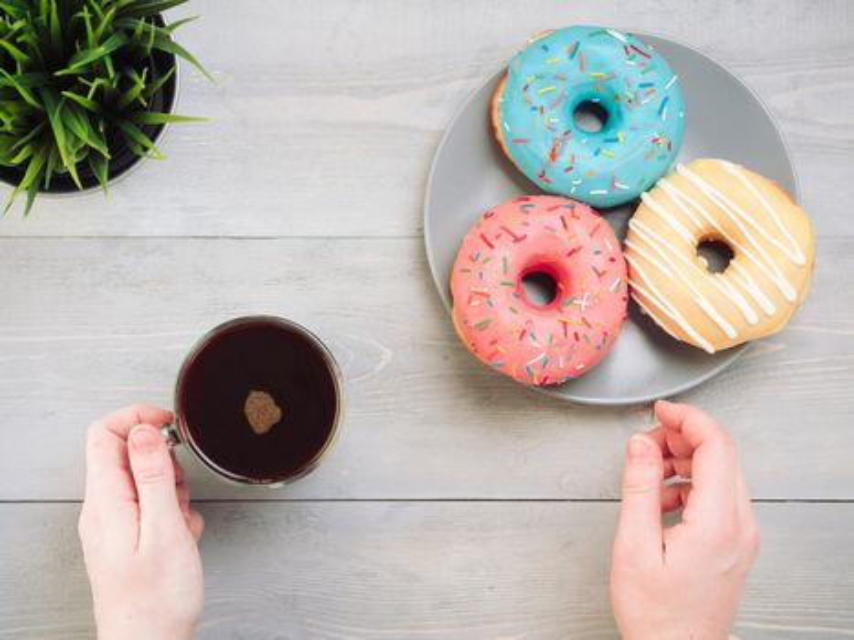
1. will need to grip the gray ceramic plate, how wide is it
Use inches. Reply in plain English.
I'd say 7.9 in.
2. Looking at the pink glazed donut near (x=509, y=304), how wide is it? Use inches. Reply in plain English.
3.6 in, roughly.
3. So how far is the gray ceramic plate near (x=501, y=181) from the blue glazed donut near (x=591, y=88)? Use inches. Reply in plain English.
Estimated: 2.7 in.
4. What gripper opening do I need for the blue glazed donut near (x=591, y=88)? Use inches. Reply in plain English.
Somewhere near 3.5 in.
